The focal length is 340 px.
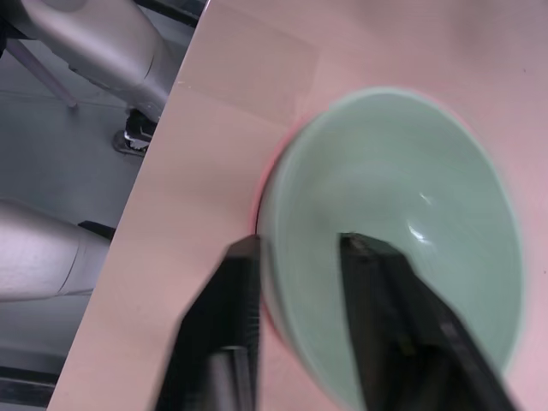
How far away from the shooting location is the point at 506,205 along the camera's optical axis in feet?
0.481

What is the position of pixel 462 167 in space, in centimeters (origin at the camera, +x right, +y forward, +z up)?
(8.3, 14.6, 1.7)

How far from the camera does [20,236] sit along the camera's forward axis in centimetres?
28.7

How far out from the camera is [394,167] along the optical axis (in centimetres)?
15.2

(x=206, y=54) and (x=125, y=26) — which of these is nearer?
(x=206, y=54)

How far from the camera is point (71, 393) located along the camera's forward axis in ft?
0.503

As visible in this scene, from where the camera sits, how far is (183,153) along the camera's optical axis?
18.1 cm

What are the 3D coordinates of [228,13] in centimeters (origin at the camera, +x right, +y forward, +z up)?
(-2.5, 19.6, 11.3)

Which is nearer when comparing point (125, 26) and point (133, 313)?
point (133, 313)

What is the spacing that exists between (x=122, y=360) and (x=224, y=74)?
16.0 centimetres

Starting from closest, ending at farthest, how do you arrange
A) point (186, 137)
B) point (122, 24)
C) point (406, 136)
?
point (406, 136), point (186, 137), point (122, 24)

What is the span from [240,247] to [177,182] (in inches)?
4.03

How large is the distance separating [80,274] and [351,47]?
32.2cm

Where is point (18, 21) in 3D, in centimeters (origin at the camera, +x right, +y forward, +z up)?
(-22.3, 29.5, 16.3)

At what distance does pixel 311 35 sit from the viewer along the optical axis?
0.211 meters

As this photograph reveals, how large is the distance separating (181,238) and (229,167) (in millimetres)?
46

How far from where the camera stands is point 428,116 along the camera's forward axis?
5.32 inches

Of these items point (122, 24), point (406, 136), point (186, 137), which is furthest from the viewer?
point (122, 24)

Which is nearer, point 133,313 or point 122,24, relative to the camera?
point 133,313

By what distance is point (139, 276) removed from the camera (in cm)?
16.9

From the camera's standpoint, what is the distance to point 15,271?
281 mm

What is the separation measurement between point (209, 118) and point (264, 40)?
6.0cm

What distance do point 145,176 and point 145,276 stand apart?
2.01 inches
